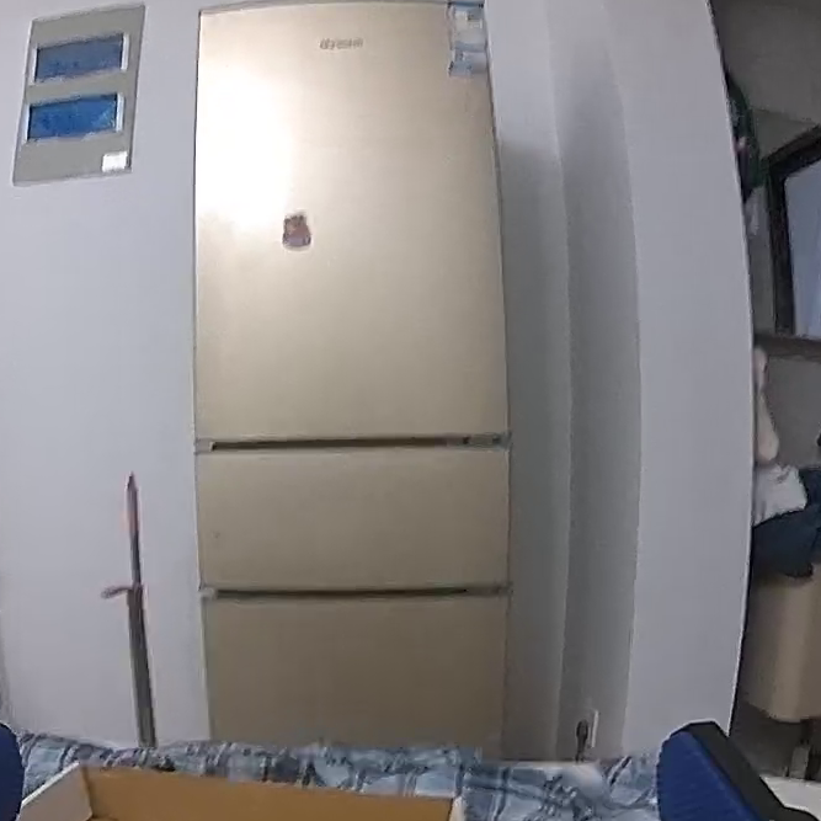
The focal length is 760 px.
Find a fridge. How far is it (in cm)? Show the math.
Position in the image: (346, 180)
Endpoints: (196, 376), (505, 376)
Apparent size = 505 - 196 = 309 px
Physical size ≈ 50.8 cm
Distance = focal length × physical size / apparent size = 760 × 50.8 / 309 = 124.9 cm
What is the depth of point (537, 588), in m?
1.76
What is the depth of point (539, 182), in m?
1.67
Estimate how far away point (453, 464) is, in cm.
122.1
